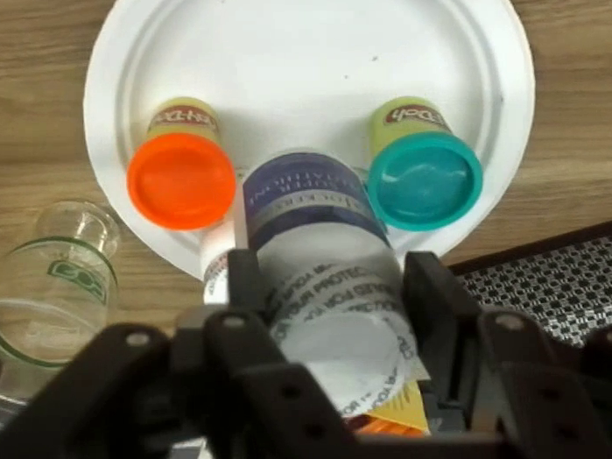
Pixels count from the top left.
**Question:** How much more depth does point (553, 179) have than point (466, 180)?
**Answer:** About 7.0 cm.

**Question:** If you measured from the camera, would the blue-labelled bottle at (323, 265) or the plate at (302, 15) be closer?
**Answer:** The blue-labelled bottle.

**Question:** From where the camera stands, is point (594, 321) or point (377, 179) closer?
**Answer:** Point (377, 179).

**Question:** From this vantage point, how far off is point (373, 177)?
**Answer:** About 29.6 cm.

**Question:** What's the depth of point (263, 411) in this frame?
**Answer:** About 9.3 cm.

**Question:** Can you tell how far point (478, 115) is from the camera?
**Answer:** About 33.0 cm.

